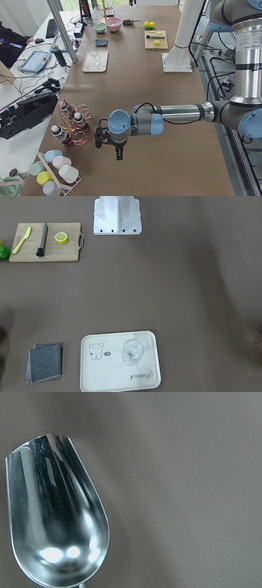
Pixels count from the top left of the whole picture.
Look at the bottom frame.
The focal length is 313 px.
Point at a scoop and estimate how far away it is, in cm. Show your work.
Location: (58, 519)
Opposite edges: (11, 539), (109, 530)
Span in the image = √((109 − 11)² + (539 − 530)²) = 98 px
Actual span ≈ 9.6 cm
Depth = focal length × actual span ÷ span in the image = 313 × 9.6 ÷ 98 = 30.7 cm
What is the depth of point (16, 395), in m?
0.320
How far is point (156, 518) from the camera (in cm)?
31.5
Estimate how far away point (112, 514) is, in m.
0.322
